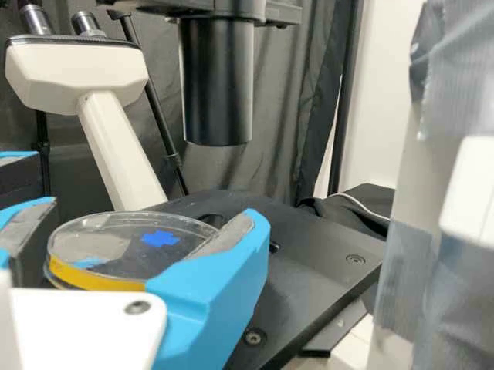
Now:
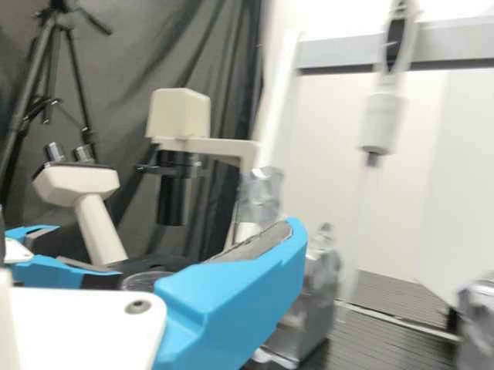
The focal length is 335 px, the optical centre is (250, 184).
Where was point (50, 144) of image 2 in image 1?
[27, 9]
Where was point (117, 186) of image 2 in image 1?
[145, 76]
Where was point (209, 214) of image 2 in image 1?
[301, 118]
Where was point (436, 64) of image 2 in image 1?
out of view
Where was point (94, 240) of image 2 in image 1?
[109, 171]
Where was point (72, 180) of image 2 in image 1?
[60, 68]
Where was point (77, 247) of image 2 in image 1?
hidden
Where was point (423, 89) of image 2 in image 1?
out of view
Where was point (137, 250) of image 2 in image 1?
[216, 166]
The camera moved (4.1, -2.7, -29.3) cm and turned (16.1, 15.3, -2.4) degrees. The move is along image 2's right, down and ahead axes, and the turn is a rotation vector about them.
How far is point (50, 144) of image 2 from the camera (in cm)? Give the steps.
In image 1: (27, 9)
Lens distortion: small
With the camera's turn undone = (27, 9) rotated by (-16.1, -15.3, 2.4) degrees = (-86, 78)
Disparity in x = -86 - 50 = -136 px
Pixels from centre = -86 - 250 = -336 px
Depth = (focal length × move right - pixels from centre × move ahead) / disparity = (335 × 4.1 - (-336) × (-29.3)) / (-136) = (1373.5 - 9844.8) / (-136) = -8471.3 / (-136) = 62.3 cm
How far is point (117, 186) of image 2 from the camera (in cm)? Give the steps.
In image 1: (145, 76)
Lens distortion: small
With the camera's turn undone = (145, 76) rotated by (-16.1, -15.3, 2.4) degrees = (47, 161)
Disparity in x = 47 - 117 = -70 px
Pixels from centre = 47 - 250 = -203 px
Depth = (focal length × move right - pixels from centre × move ahead) / disparity = (335 × 4.1 - (-203) × (-29.3)) / (-70) = (1373.5 - 5947.9) / (-70) = -4574.4 / (-70) = 65.3 cm
